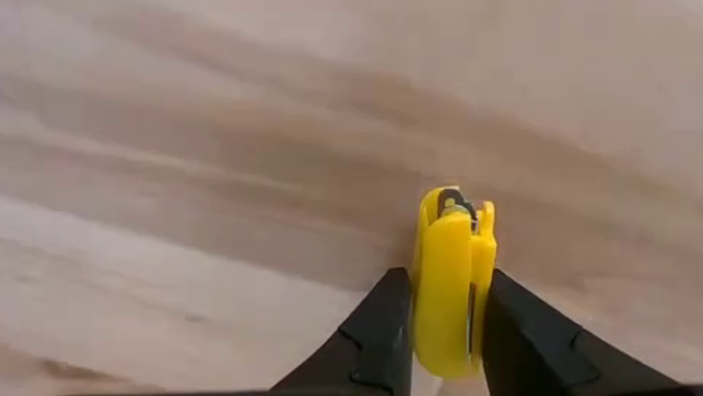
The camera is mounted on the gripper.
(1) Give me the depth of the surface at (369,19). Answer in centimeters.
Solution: It's roughly 9.7 cm from the lens.
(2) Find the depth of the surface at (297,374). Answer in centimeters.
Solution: Roughly 6.3 cm from the viewpoint.
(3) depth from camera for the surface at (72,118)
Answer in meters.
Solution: Roughly 0.113 m.
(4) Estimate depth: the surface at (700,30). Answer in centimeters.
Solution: Roughly 8.7 cm.
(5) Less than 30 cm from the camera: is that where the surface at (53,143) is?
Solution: yes
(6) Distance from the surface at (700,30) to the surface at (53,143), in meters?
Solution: ~0.140 m
